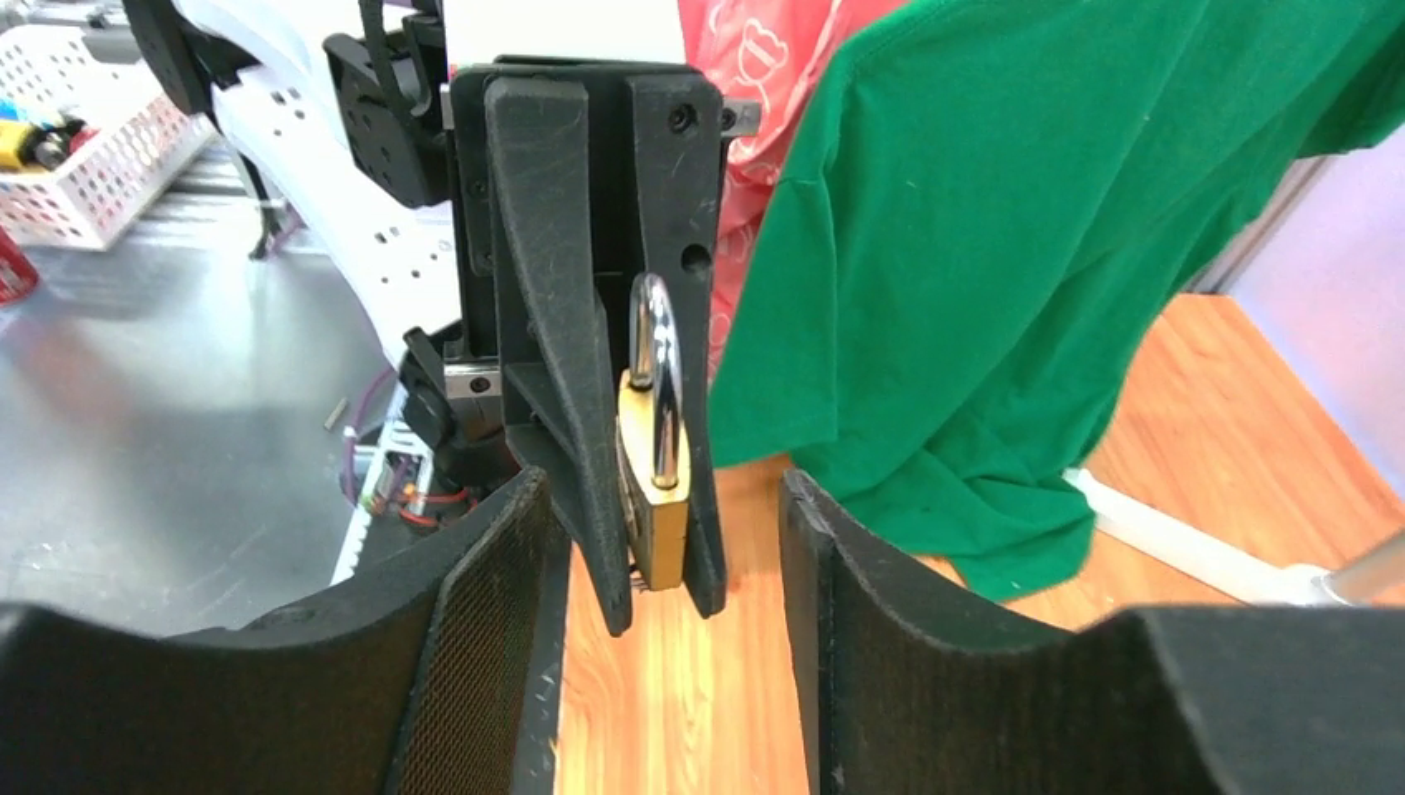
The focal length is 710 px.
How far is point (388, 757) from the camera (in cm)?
7.0
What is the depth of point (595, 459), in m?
0.16
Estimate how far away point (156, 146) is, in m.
0.72
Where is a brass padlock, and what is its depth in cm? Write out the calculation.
Location: (651, 438)
Edge pixels: (636, 277), (666, 589)
Apparent span = sqrt((666 - 636)^2 + (589 - 277)^2) = 313 px
Physical span ≈ 7.0 cm
Depth = focal length * physical span / apparent span = 710 * 7.0 / 313 = 15.9 cm
